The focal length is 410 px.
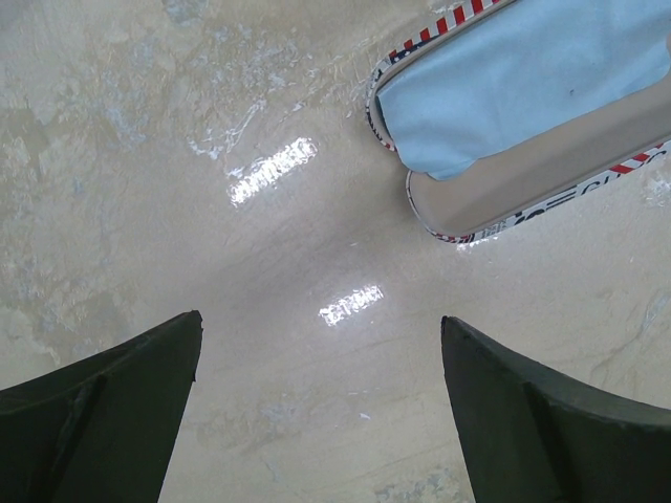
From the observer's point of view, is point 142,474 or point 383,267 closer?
point 142,474

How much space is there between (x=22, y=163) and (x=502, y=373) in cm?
31.3

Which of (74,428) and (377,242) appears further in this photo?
(377,242)

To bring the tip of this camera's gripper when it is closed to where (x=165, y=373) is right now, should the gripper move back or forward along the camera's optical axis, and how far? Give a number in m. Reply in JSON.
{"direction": "back", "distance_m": 0.033}

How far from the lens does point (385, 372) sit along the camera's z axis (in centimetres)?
27.6

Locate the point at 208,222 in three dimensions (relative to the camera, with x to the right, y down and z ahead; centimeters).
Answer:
(-8.6, -2.1, 26.2)

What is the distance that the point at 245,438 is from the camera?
30.3 cm

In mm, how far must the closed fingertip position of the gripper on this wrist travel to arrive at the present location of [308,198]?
119

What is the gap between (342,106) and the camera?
0.768 ft

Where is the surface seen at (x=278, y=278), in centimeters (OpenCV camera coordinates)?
(-4.2, 1.5, 26.6)

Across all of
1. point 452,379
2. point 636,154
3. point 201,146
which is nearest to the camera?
point 452,379

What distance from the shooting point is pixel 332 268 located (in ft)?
0.86

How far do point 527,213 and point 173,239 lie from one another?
21.2 centimetres

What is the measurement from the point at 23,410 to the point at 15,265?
0.938 feet

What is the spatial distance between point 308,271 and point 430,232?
0.266 ft

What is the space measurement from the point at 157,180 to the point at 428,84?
17.4cm

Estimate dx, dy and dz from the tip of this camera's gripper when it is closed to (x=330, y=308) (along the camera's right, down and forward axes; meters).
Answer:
(0.001, 0.011, 0.120)

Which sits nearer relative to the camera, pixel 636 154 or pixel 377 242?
pixel 636 154

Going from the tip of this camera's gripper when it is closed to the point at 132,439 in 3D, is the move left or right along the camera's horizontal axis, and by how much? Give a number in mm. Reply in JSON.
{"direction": "left", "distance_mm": 43}

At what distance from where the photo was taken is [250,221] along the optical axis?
0.849ft

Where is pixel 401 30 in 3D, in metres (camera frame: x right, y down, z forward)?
(0.032, -0.122, 0.221)

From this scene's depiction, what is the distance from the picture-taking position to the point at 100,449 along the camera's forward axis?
0.277ft

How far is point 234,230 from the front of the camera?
0.26 meters

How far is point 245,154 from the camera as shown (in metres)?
0.25

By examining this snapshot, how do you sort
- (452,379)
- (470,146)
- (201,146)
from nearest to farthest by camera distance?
(452,379) < (470,146) < (201,146)

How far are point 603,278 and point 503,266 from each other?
59 mm

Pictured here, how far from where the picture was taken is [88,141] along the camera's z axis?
25.6cm
